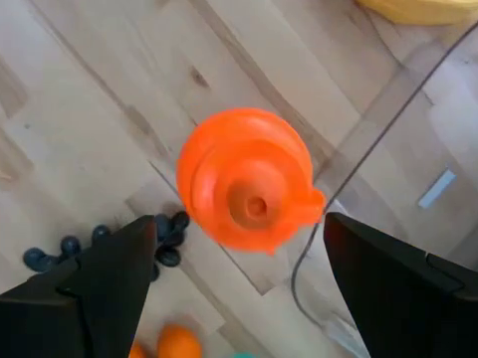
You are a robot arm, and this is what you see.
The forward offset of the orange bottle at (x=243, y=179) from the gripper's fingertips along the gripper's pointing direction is 0.011 m.
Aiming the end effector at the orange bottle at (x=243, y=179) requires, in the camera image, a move up.
